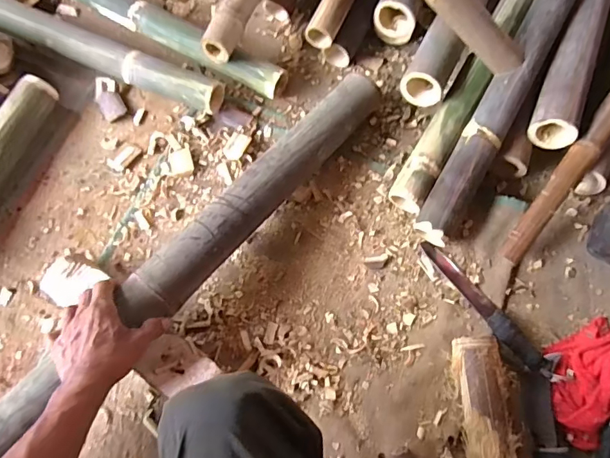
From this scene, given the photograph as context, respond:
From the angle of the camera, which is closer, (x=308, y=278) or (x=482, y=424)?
(x=482, y=424)

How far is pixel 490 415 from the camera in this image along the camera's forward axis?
2.000 ft

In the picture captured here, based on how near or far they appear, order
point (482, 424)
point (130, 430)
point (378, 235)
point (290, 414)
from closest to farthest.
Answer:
1. point (290, 414)
2. point (482, 424)
3. point (130, 430)
4. point (378, 235)

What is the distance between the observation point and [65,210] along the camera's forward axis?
798mm

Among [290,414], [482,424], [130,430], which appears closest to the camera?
[290,414]

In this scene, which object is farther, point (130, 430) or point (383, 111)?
point (383, 111)

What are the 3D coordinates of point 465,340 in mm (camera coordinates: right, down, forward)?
(232, 161, 658)

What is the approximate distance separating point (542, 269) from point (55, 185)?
820 mm

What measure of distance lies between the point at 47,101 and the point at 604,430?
1022 millimetres

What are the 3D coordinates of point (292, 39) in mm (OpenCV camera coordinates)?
(-24, -373, 923)

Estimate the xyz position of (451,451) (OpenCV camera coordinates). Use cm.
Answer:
(21.0, 31.8, 65.3)

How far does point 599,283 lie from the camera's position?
726mm

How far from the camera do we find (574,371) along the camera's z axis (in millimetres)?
664

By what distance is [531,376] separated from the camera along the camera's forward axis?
0.67m

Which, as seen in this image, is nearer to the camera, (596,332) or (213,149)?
(596,332)

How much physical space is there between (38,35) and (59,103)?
0.13m

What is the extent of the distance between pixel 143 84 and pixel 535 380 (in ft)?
2.67

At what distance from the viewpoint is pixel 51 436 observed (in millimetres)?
435

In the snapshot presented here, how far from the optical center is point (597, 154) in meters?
0.70

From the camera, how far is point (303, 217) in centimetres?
78.5

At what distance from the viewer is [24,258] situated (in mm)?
768

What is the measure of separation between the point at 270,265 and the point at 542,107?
1.662 ft

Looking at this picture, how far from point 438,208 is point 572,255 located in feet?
0.82
